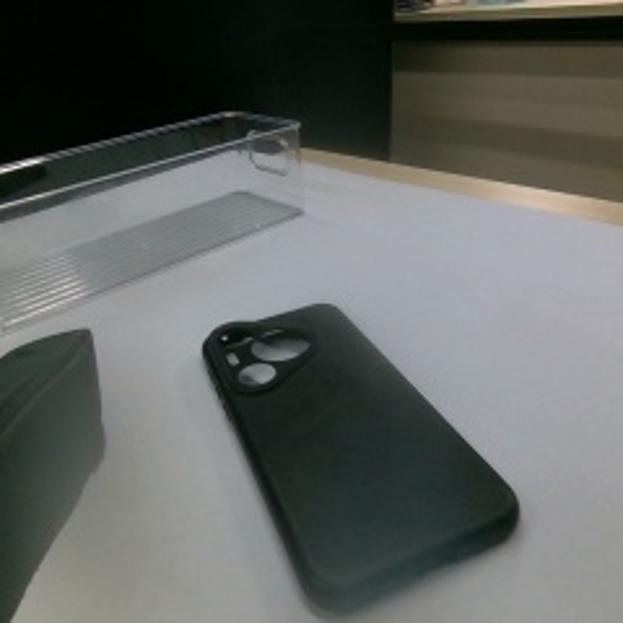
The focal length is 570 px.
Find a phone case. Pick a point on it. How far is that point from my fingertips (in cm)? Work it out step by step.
Where the fingertips would meet: pixel (365, 343), depth ~ 11.2 cm
Phone case: pixel (356, 460), depth ~ 20.8 cm
Forward = object depth - fingertip depth = 20.8 - 11.2 = 9.6 cm
Right of the fingertips ~ 0.4 cm
Down from the fingertips ~ 4.9 cm
Straight-line distance = sqrt(forward**2 + right**2 + down**2) = sqrt(9.6**2 + 0.4**2 + 4.9**2) = 10.8 cm
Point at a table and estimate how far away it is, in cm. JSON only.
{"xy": [577, 312], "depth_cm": 30.0}
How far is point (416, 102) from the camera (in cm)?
171.7
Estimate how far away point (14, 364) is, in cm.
7.7
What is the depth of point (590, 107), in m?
1.400
